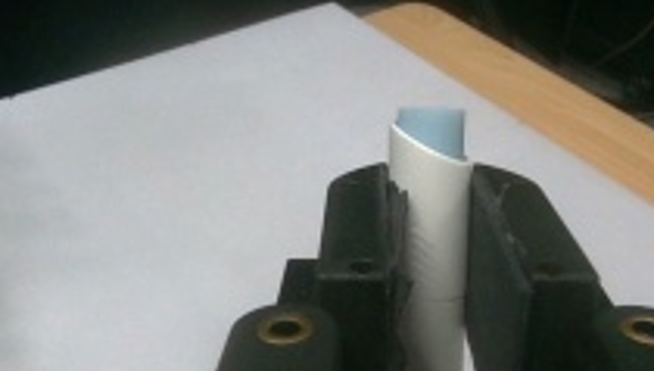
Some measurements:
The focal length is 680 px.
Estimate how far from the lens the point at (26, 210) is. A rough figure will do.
About 35 cm
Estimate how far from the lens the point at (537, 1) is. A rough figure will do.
About 150 cm
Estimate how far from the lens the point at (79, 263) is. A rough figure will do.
About 32 cm
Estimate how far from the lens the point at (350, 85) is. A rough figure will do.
About 45 cm
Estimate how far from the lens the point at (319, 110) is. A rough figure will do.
About 43 cm
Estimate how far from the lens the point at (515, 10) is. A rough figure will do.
About 155 cm
